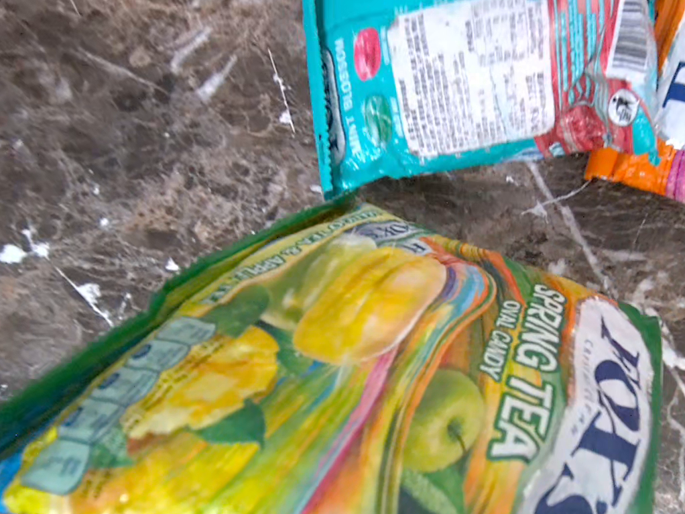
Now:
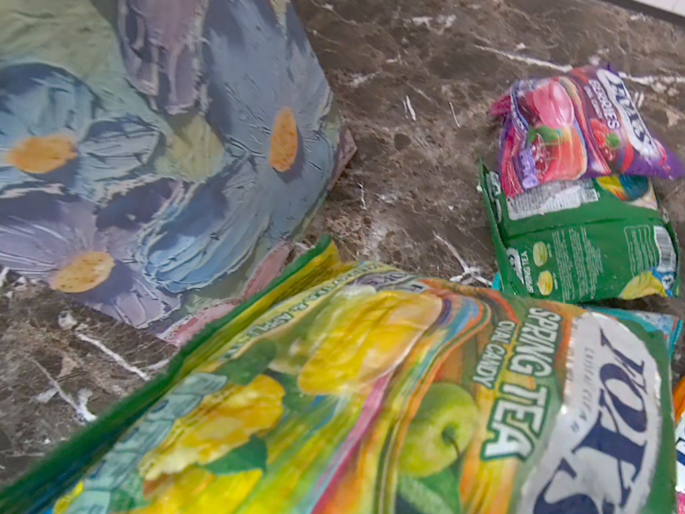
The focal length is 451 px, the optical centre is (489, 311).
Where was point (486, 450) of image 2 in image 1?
moved
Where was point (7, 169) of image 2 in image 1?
out of view
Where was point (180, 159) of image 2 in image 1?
out of view
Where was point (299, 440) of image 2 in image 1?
moved
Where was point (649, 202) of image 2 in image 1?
out of view
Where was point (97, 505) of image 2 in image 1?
moved
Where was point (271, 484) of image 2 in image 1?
moved
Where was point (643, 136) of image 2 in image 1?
out of view
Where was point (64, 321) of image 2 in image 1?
out of view
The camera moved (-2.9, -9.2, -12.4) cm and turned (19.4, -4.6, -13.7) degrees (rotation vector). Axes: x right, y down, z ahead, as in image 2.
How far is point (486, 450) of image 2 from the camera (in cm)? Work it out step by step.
Match in image 1: it moved, so can't triangulate
Depth by eye: about 9.4 cm
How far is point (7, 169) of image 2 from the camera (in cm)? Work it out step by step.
Match in image 1: out of view, so can't triangulate
Depth by eye: about 15.5 cm
